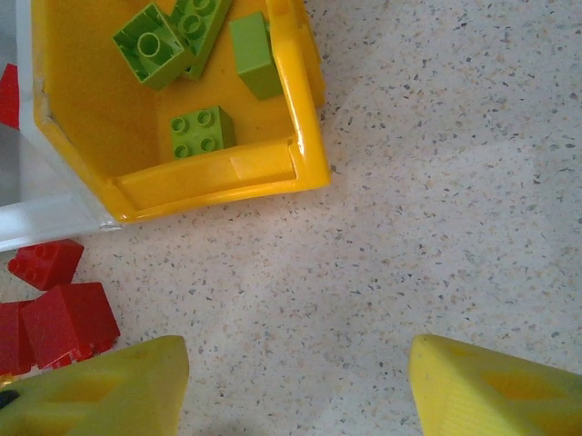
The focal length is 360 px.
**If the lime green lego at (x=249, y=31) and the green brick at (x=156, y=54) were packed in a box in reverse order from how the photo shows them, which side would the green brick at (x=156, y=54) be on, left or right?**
right

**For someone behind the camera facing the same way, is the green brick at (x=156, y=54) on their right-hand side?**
no

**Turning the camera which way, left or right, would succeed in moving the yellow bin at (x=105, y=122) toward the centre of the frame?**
left

